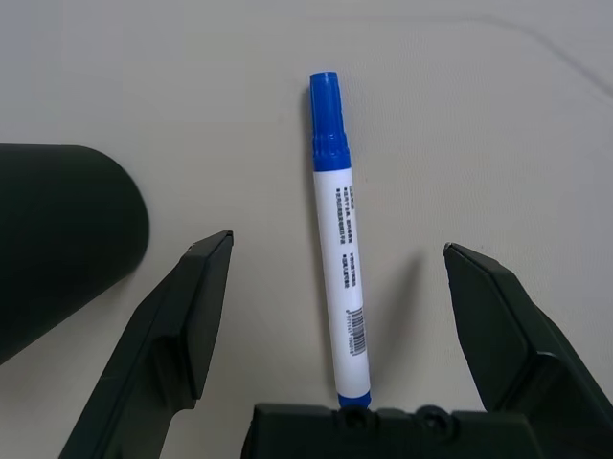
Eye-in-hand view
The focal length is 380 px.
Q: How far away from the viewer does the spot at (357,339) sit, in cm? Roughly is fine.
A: 16
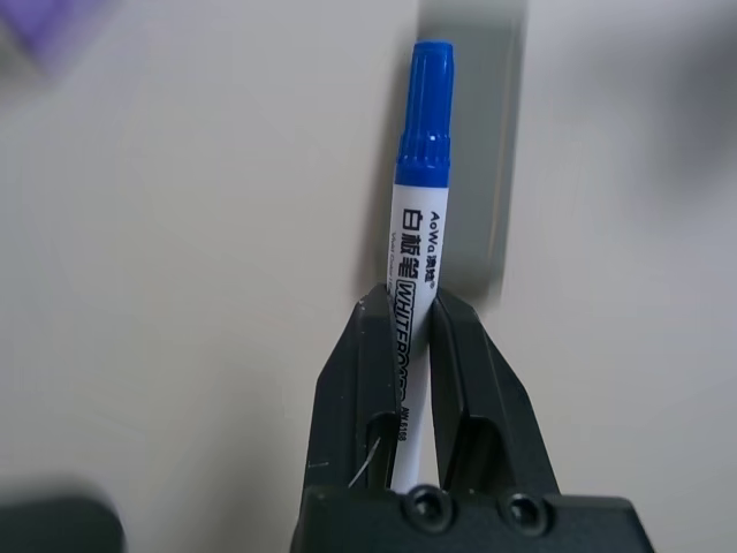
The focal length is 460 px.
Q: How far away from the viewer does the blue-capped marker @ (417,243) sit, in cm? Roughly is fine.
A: 12
